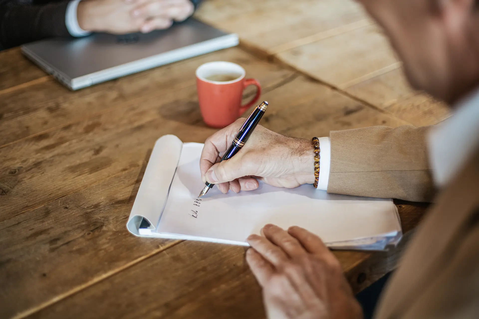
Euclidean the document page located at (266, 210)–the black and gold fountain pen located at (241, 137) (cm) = 9.4
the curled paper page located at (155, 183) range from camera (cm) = 78.4
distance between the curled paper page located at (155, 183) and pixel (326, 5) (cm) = 74.0
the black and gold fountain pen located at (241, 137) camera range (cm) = 78.9
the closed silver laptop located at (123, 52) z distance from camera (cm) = 107.4
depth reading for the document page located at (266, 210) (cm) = 76.8
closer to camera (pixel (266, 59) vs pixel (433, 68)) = pixel (433, 68)
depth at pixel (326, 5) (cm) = 136.7
